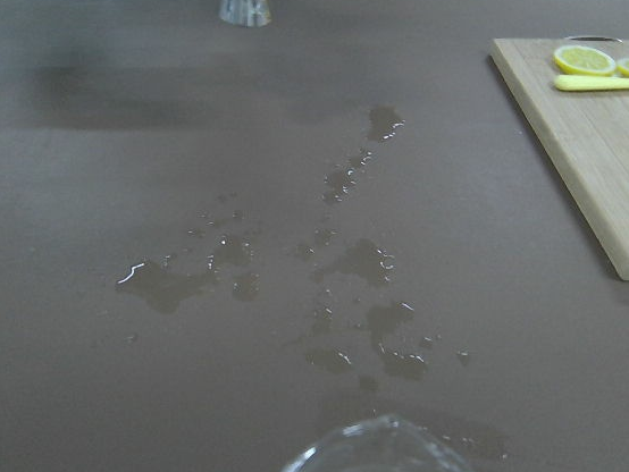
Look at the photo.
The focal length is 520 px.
farther of point [410, 177] and point [483, 114]: Point [483, 114]
farther of point [194, 418] and point [233, 285]: Point [233, 285]
farther of point [469, 288] and point [41, 429]: Point [469, 288]
camera depth of point [174, 212]: 38.6 cm
point [174, 212] distance from point [194, 418]: 16.4 cm
